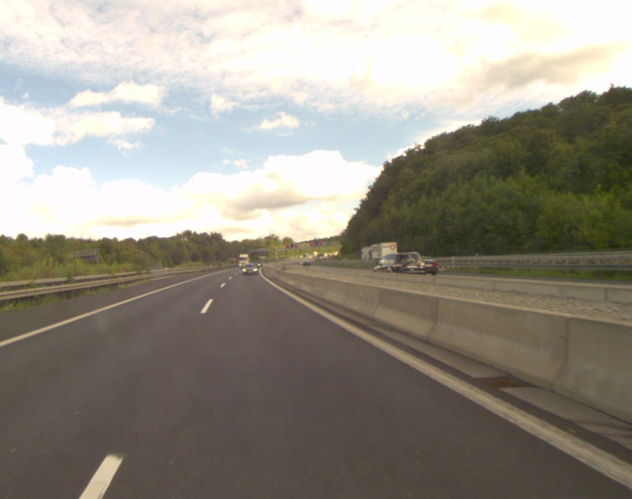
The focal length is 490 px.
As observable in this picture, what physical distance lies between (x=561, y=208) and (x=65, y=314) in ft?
223

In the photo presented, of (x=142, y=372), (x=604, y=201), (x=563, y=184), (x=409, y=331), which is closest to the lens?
(x=142, y=372)

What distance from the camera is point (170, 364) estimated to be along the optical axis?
307 inches

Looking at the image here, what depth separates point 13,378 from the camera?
6.65 meters

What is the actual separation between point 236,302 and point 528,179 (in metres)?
74.8

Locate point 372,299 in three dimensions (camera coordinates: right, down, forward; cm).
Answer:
(129, 139, 1361)

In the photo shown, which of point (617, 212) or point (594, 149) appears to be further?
point (594, 149)

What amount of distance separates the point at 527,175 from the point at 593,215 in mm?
15497

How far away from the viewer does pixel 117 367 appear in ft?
24.4

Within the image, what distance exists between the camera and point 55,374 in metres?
6.85

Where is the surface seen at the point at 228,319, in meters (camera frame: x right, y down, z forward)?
(-2.70, 2.07, 13.86)

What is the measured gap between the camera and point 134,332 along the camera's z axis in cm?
1141

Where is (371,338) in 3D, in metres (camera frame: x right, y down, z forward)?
(0.99, 1.88, 10.54)

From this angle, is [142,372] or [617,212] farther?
[617,212]

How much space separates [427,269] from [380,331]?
1330 cm

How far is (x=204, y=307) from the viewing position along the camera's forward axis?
17.9 metres

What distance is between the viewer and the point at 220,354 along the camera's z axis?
8.76 meters

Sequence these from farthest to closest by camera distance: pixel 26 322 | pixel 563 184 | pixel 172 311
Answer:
1. pixel 563 184
2. pixel 172 311
3. pixel 26 322

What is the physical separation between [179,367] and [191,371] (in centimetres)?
43

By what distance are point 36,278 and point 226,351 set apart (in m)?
16.3

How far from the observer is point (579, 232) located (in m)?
68.0

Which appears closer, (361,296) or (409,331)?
(409,331)

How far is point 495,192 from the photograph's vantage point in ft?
287
